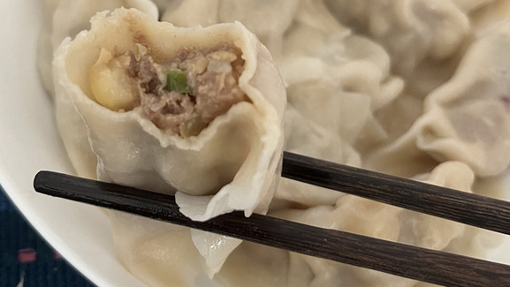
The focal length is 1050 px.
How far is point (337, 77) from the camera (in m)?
0.260
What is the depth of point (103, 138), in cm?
20.6
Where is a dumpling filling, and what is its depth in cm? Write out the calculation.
Pixel: (170, 85)
Edge pixels: (88, 81), (240, 88)
Size in the image = √((240 - 88)² + (88 - 81)²) = 152 px
Actual size ≈ 2.9 cm
Distance from the camera = focal length · actual size / size in the image = 1050 · 2.9 / 152 = 20.0 cm
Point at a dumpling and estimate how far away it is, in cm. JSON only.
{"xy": [348, 284], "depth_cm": 23.0}
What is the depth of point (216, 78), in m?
0.197
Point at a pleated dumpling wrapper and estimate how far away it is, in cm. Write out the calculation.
Pixel: (173, 110)
Edge pixels: (53, 59), (281, 158)
Size in the image = √((281 - 53)² + (158 - 59)²) = 249 px
Actual size ≈ 4.8 cm
Distance from the camera = focal length · actual size / size in the image = 1050 · 4.8 / 249 = 20.2 cm
